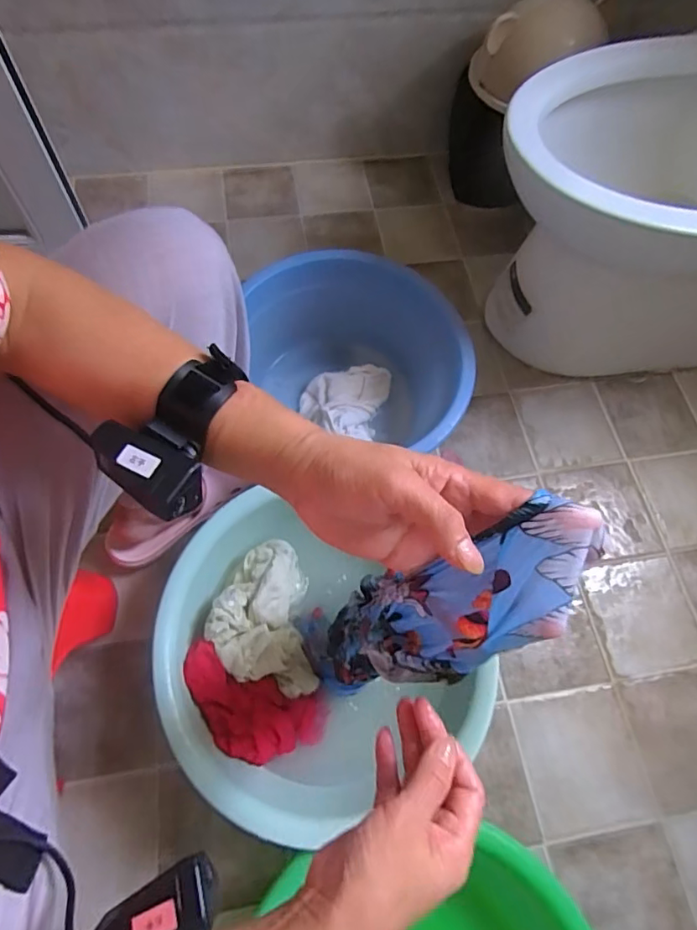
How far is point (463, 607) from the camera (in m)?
0.312
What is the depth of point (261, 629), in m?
0.626
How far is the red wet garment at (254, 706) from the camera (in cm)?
60.9
